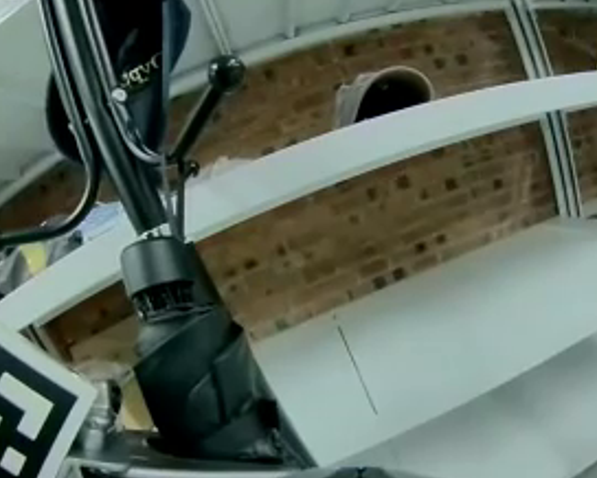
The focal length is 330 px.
lens-to-umbrella @ x=198, y=378 distance (inches): 6.5
the point at x=569, y=319 depth (from camera) (inches): 20.0
camera-to-point at x=358, y=211 distance (inches): 43.4
the point at x=163, y=389 vs the point at x=156, y=244 nearer: point at x=163, y=389
camera-to-point at x=532, y=58 distance (inches): 38.7
the point at x=497, y=321 z-depth (inches): 24.3
estimated depth of the point at x=88, y=312 (inches): 43.4
